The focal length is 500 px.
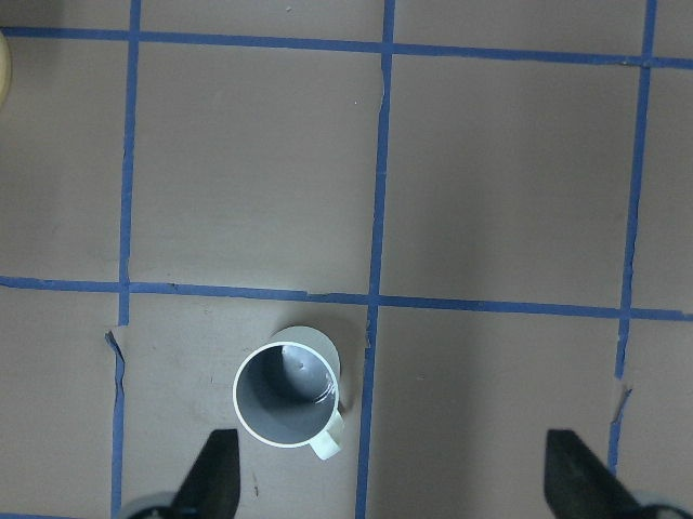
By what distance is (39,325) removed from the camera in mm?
487

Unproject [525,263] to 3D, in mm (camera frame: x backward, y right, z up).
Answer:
(-479, 168, -2)

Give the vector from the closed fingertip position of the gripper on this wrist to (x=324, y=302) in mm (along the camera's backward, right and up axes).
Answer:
(-324, -37, 18)

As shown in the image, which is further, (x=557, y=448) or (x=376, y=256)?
(x=376, y=256)

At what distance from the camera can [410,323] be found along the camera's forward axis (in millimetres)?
483

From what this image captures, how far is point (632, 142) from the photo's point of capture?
47.3 cm

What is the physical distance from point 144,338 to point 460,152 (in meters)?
0.352

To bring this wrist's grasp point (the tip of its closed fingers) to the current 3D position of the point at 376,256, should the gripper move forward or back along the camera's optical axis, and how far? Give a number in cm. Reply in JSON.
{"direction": "forward", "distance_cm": 32.1}

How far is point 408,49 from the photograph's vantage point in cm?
47.1

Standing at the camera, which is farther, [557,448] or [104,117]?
[104,117]

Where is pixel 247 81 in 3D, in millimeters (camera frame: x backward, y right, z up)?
(-474, -96, 170)

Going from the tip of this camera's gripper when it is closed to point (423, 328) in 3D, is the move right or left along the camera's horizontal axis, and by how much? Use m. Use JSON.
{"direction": "right", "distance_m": 0.059}

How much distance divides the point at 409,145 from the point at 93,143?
0.988 ft

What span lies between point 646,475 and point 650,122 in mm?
340

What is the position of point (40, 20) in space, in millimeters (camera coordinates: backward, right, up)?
(-474, -293, 230)

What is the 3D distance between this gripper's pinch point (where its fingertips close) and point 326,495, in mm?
376

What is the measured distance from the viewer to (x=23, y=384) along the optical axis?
1.607ft

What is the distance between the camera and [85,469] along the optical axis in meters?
0.493

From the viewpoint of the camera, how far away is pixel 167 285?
484 millimetres

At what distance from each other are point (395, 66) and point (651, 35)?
241 millimetres

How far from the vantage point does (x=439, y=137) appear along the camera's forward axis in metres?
0.475

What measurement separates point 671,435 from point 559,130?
1.033 feet

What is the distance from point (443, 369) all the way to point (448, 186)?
17.6 centimetres

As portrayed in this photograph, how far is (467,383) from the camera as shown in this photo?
48.5 cm
